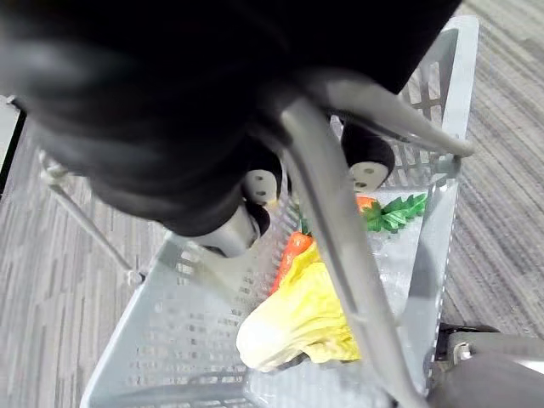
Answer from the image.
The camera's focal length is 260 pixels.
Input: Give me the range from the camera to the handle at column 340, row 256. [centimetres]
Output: Roughly 6.8 centimetres from the viewpoint.
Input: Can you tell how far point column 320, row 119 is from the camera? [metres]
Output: The depth is 0.059 metres.
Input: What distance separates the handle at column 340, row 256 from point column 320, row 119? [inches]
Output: Straight line: 1.4 inches.
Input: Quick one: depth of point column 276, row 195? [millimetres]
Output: 106 millimetres, roughly.
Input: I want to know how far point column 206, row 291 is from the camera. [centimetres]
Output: About 28.3 centimetres from the camera.
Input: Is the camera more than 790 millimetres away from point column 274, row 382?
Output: no
